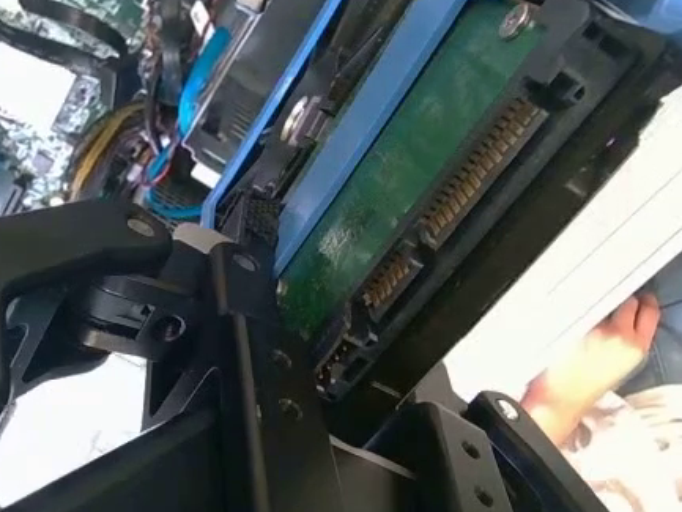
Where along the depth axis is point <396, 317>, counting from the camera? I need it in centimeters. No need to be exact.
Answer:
It's roughly 10 cm from the lens.
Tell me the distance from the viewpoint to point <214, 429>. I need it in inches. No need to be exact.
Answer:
3 in or so.
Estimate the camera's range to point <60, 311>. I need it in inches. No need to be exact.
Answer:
Looks like 4 in.
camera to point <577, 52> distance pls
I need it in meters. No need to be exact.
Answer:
That's 0.09 m.
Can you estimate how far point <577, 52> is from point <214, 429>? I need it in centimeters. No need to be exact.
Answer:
I get 7 cm.
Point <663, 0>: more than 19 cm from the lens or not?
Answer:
No.
